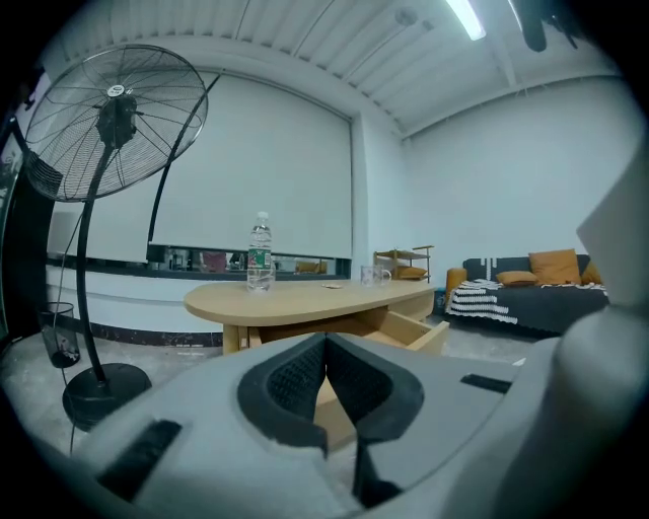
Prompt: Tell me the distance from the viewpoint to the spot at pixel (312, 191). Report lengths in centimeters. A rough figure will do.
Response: about 139cm

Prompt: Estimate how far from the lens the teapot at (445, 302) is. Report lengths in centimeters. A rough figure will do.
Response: not in frame

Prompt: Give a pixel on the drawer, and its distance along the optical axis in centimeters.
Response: (412, 329), 32cm

